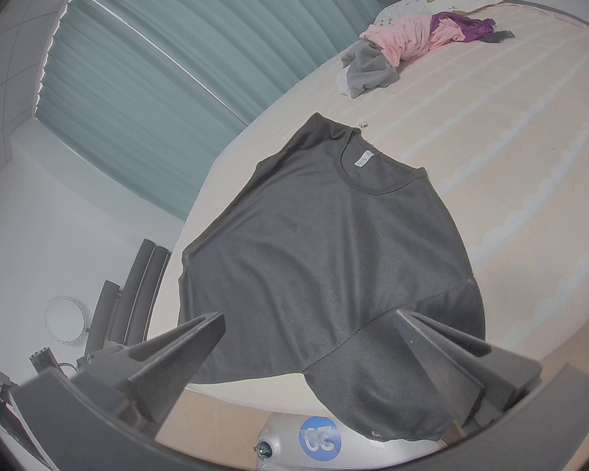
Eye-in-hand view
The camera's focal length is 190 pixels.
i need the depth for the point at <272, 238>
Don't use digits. Thirty-two centimetres.
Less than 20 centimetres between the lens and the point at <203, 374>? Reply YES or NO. NO.
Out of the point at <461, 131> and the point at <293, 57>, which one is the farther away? The point at <293, 57>.
